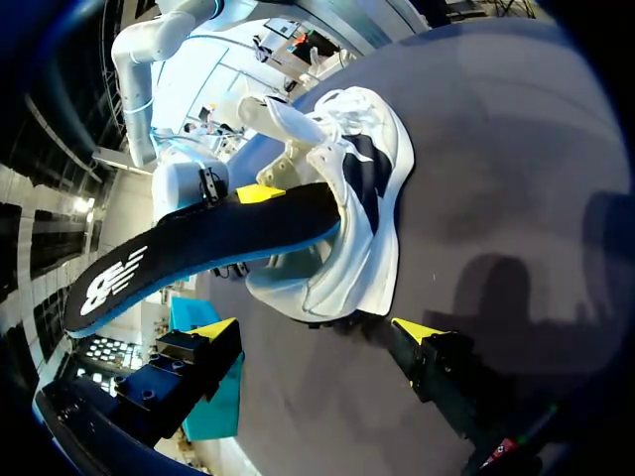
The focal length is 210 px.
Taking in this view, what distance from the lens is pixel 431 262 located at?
165 mm

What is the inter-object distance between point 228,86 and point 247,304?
3.604 meters

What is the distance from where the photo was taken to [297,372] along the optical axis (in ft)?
0.837

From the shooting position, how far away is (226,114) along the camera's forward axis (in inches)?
119.45

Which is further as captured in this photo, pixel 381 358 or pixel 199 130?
pixel 199 130

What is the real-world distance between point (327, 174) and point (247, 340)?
1.223ft

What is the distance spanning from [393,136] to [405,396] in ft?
0.833

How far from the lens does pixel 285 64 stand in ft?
6.650

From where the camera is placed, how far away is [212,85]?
94.93 inches

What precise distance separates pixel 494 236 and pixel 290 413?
1.132 ft

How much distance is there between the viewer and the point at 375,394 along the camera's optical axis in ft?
0.545

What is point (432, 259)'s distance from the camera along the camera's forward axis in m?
0.165

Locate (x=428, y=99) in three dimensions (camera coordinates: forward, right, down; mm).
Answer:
(188, 140, -179)

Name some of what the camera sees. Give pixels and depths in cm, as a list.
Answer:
- shoe (357, 189): 15.7 cm

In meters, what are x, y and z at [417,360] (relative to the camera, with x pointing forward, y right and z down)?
(0.068, 0.041, 0.048)

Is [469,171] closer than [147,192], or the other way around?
[469,171]

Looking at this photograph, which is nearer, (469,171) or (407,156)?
(469,171)

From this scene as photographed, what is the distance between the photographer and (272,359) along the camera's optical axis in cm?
30.5
